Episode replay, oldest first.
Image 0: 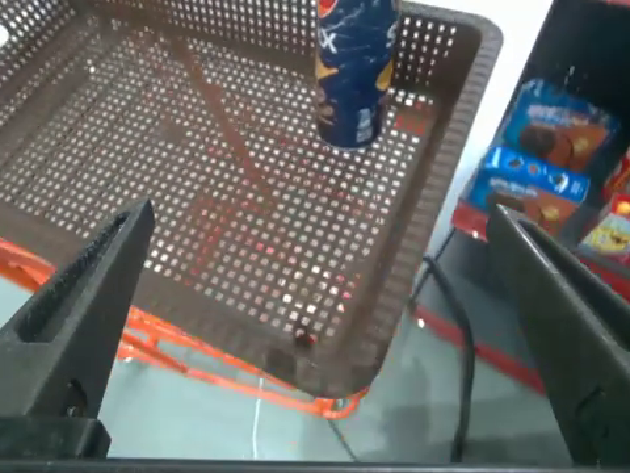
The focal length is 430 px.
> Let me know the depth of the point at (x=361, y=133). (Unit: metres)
0.321
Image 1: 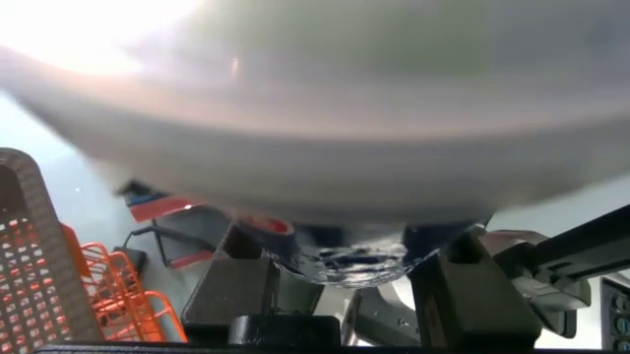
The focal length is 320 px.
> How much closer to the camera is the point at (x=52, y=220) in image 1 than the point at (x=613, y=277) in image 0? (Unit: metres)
0.232
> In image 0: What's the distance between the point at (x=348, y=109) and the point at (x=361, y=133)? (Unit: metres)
0.032
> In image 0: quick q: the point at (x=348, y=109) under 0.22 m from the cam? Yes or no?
no
